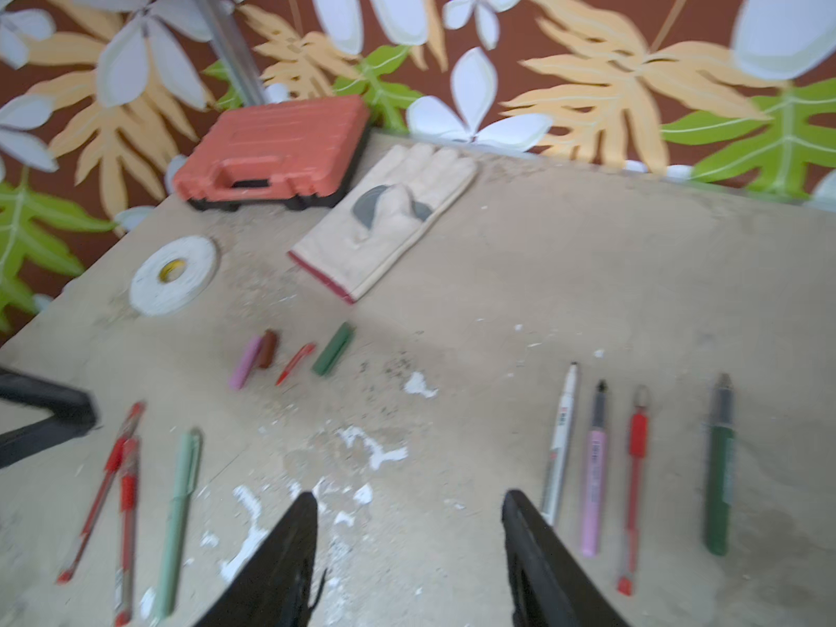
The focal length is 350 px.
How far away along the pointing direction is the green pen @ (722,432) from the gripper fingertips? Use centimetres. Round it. Roughly 13 cm
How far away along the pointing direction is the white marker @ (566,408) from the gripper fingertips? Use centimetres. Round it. Roughly 16 cm
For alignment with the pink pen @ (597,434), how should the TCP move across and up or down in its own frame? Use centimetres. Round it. 15 cm to the right and 11 cm down
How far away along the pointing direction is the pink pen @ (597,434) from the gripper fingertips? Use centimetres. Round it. Roughly 14 cm
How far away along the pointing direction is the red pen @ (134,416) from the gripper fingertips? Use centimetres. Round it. Roughly 23 cm
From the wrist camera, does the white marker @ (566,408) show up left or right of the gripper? Right
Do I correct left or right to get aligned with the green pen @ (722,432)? Right
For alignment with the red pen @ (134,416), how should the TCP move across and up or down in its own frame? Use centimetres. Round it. 29 cm to the left and 17 cm down
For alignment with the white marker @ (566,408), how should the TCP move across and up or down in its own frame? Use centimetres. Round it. 13 cm to the right and 10 cm down
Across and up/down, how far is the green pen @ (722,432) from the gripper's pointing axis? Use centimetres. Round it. 23 cm to the right and 10 cm down
